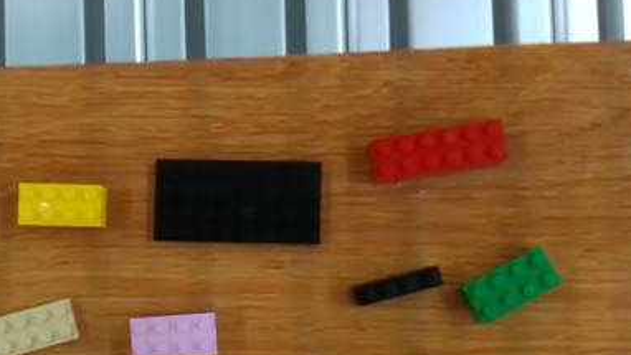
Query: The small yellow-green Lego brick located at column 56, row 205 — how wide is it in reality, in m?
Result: ~0.015 m
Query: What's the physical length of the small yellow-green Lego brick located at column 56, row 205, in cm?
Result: ~3.2 cm
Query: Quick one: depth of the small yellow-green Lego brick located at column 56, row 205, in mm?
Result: ~276 mm
